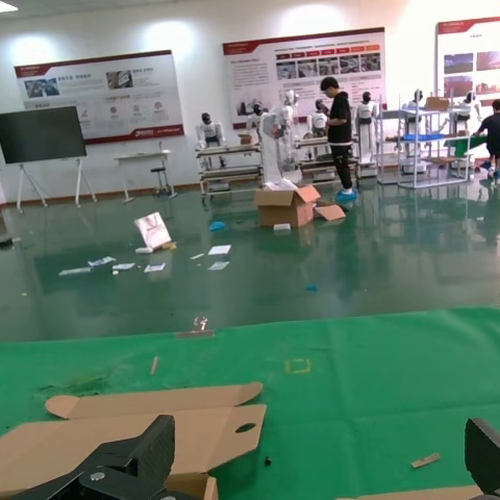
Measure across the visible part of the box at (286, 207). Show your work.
Physical size ≈ 57.6 cm
Endpoints: (258, 210), (313, 205)
Size in the image = √((313 - 258)² + (210 - 205)²) = 55 px
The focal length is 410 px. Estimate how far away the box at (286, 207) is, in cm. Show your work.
Depth = focal length · physical size / size in the image = 410 · 57.6 / 55 = 429.4 cm
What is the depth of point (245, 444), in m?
0.419
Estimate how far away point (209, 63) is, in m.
5.511
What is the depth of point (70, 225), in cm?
497.0
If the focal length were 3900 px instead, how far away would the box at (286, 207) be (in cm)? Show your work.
Depth = focal length · physical size / size in the image = 3900 · 57.6 / 55 = 4084.4 cm
